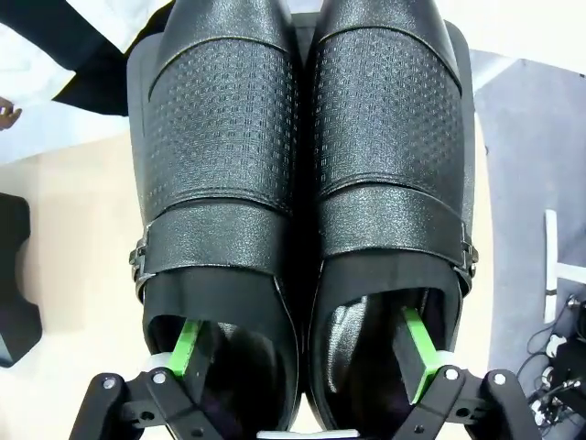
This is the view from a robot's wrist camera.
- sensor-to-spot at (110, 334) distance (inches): 11
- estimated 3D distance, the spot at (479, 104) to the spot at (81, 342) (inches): 56
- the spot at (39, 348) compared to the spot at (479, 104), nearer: spot at (39, 348)
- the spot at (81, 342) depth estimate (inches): 12
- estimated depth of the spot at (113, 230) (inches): 11
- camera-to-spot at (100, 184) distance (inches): 11
